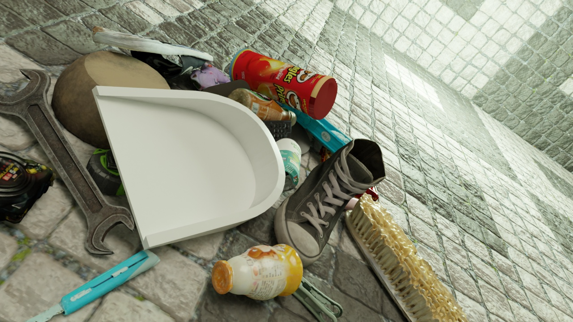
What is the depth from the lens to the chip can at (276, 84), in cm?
82.7
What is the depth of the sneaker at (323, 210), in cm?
61.6
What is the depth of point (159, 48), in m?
0.66
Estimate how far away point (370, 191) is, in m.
0.80
